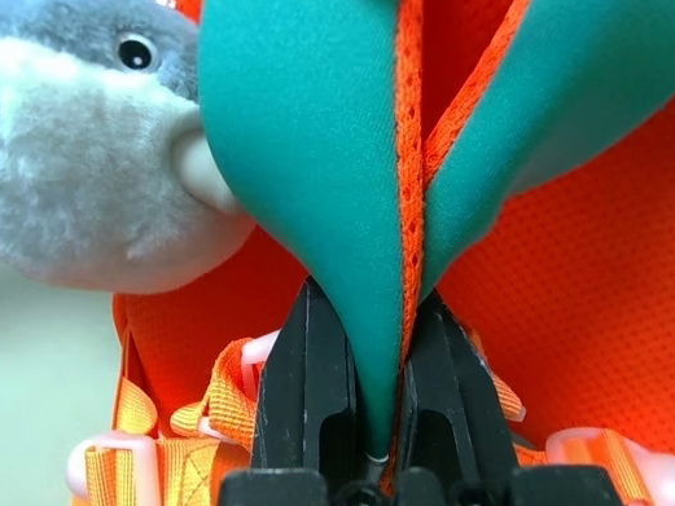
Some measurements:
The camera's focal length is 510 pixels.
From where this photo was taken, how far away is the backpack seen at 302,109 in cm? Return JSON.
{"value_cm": 8.3}

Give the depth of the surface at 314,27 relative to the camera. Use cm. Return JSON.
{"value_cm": 8.0}

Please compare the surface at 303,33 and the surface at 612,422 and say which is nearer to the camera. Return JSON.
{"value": "surface at 303,33"}

